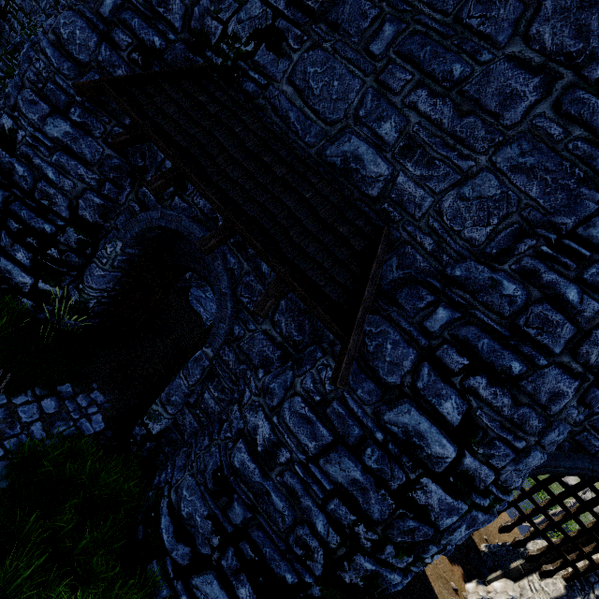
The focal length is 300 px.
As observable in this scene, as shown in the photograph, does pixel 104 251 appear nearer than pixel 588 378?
No

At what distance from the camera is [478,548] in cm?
1329

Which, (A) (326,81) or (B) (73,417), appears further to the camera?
(B) (73,417)

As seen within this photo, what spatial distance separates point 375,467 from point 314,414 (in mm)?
987

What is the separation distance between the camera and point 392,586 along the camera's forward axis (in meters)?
4.26

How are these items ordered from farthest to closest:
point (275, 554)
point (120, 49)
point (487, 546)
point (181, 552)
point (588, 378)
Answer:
1. point (487, 546)
2. point (120, 49)
3. point (181, 552)
4. point (275, 554)
5. point (588, 378)

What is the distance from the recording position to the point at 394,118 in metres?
4.18

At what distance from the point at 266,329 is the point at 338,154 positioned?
9.82 ft

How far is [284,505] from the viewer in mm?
4203

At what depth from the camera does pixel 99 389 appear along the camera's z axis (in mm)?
6461

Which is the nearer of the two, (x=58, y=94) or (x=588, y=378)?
(x=588, y=378)

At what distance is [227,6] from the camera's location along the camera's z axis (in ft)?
16.7

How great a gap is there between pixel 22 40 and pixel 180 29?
9.34m

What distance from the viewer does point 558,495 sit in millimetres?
8789

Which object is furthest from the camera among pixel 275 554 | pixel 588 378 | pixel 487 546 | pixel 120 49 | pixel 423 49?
pixel 487 546

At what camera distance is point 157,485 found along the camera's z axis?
18.7 feet

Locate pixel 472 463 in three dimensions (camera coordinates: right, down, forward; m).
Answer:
(2.07, 1.97, 3.59)

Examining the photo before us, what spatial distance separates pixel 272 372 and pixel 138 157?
5.06 metres

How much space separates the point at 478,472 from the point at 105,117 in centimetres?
833

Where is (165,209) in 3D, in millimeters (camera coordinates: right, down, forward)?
(-2603, -1750, 5805)

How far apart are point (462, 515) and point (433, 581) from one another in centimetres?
929

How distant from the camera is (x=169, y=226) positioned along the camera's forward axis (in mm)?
5699

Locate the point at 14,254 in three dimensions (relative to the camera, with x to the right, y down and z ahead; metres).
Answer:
(-5.89, -0.94, 6.19)
